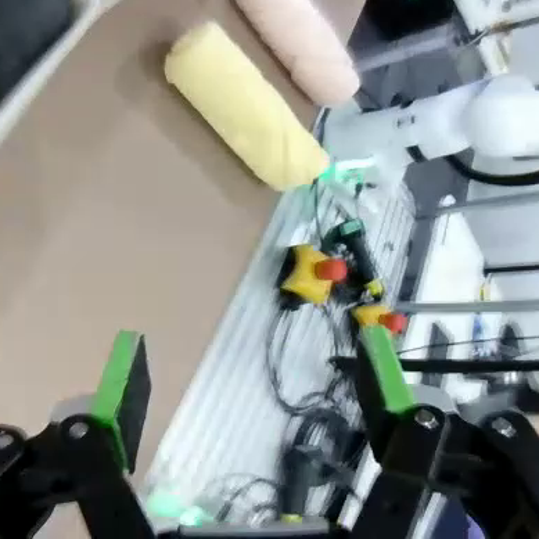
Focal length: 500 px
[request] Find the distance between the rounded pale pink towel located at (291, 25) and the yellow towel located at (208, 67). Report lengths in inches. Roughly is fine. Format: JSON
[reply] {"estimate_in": 7}
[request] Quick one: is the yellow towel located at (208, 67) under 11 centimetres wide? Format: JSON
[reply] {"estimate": true}
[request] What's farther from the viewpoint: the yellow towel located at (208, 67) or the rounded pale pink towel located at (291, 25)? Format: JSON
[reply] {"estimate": "rounded pale pink towel"}
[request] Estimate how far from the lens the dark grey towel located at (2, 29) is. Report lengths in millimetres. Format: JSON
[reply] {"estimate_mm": 293}
